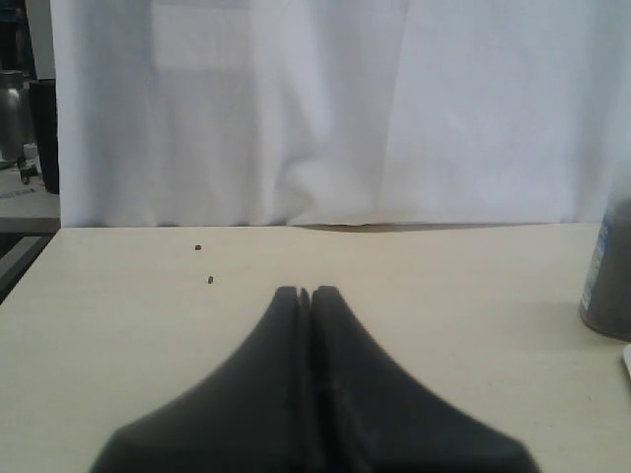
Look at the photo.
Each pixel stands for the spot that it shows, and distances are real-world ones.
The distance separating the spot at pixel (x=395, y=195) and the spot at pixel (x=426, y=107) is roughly 11.8 centimetres.
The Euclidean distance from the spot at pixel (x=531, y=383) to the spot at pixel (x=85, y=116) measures 51.3 centimetres.
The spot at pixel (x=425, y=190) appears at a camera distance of 64.9 centimetres.
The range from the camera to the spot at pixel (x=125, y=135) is 55.6 centimetres.
